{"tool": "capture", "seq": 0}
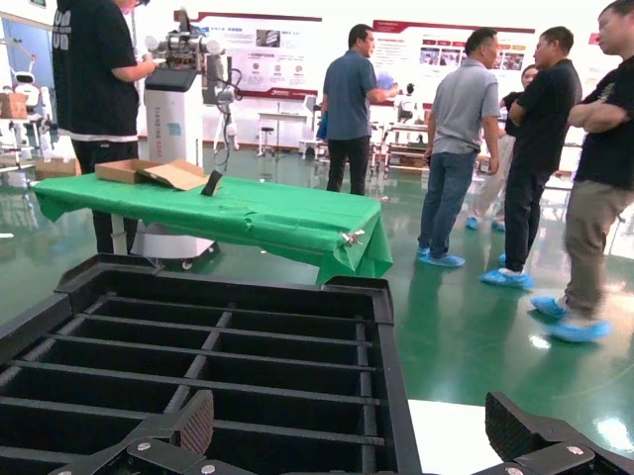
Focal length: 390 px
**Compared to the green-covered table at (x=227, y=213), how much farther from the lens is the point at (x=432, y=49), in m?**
5.39 metres

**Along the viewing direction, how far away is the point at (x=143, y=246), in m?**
2.33 metres

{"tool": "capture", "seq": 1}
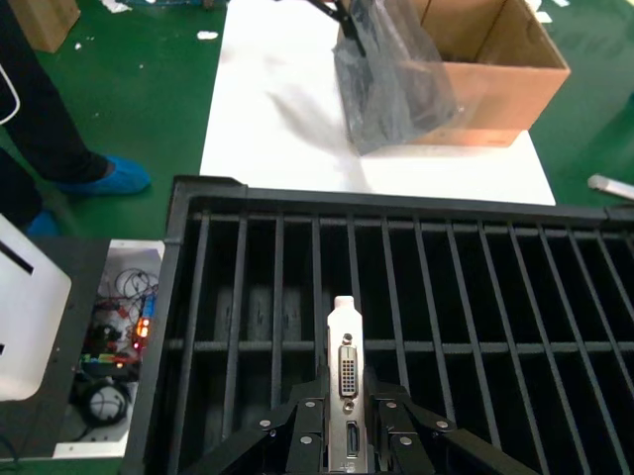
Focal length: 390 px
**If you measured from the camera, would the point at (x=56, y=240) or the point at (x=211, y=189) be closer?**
The point at (x=211, y=189)

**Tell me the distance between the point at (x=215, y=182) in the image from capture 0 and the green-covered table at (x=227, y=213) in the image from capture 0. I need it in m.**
0.27 metres

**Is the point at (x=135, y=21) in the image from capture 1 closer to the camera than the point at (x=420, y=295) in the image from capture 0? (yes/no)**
Yes

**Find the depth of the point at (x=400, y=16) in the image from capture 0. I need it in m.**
6.54 metres

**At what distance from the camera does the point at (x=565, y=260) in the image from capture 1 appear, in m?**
0.45 metres

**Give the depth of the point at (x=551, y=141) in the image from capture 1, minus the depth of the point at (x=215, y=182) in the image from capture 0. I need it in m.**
0.41 metres

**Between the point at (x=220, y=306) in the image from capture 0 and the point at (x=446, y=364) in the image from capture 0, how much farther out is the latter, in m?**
1.35 metres

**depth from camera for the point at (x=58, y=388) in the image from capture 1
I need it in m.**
0.80 metres

